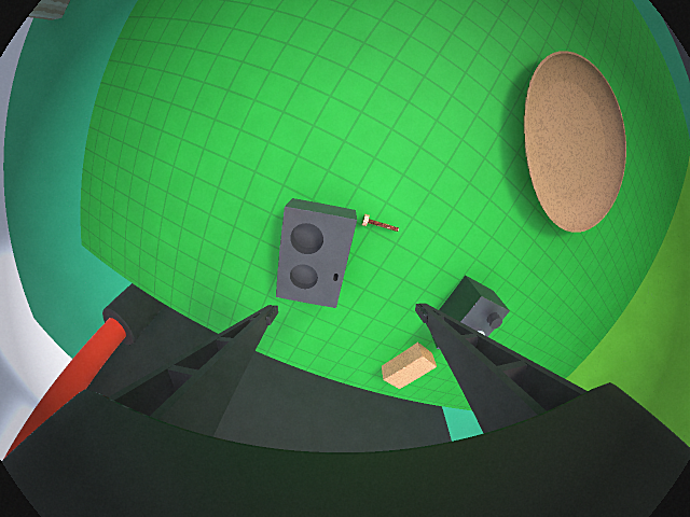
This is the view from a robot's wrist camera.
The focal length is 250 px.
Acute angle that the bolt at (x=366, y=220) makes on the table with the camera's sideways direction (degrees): 16
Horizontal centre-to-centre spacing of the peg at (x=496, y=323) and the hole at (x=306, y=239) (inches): 9.1
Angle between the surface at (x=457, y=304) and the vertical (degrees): 0
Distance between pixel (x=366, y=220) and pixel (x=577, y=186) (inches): 11.9
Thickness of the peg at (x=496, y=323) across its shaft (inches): 0.7
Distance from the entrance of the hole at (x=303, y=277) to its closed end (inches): 0.4
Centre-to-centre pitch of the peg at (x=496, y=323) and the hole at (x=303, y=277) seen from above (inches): 8.9
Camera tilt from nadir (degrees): 26
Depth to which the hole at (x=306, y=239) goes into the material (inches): 0.6
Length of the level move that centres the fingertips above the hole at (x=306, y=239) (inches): 1.4
